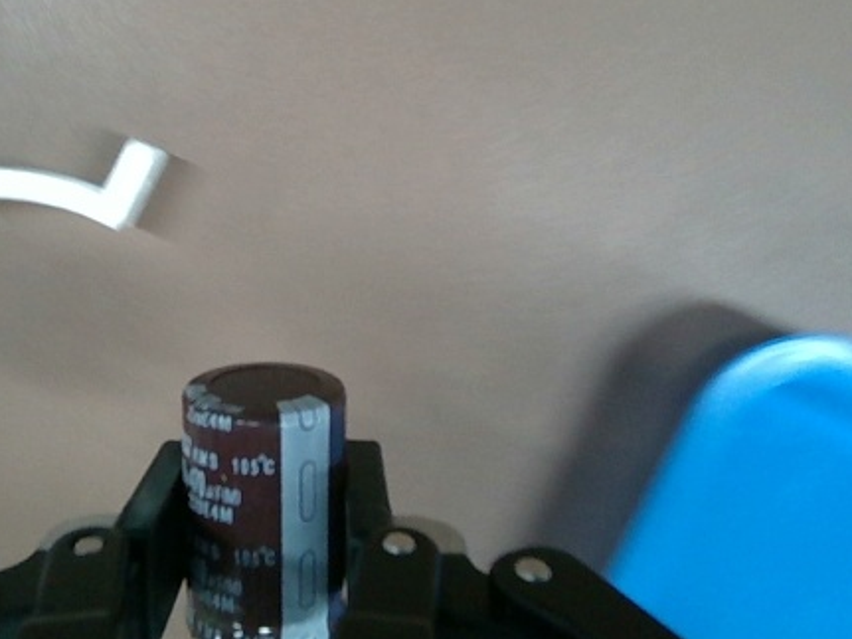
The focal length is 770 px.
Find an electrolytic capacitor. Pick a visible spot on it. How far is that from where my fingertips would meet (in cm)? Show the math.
Where the fingertips would meet: at (266, 512), depth ≈ 16.4 cm
Electrolytic capacitor: at (254, 503), depth ≈ 12.8 cm
Ahead = object depth − fingertip depth = 12.8 − 16.4 = -3.6 cm
Right of the fingertips ≈ 0.0 cm
Down from the fingertips ≈ -1.5 cm
Straight-line distance = √(ahead² + right² + down²) = √((-3.6)² + 0.0² + (-1.5)²) = 3.9 cm
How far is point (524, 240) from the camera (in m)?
0.25
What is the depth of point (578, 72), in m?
0.24
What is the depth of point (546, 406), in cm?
25.5
